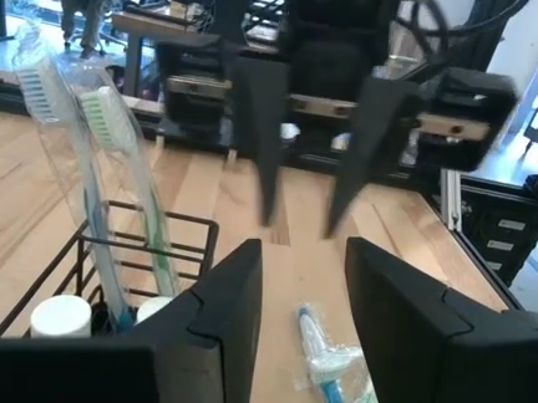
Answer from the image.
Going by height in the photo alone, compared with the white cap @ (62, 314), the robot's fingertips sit higher.
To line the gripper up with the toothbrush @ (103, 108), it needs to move 82 mm to the left.
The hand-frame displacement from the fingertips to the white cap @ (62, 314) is 95 mm to the left, 50 mm down and 38 mm forward.
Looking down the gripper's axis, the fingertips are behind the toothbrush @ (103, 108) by 75 mm.
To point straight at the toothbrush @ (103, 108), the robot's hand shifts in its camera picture up.
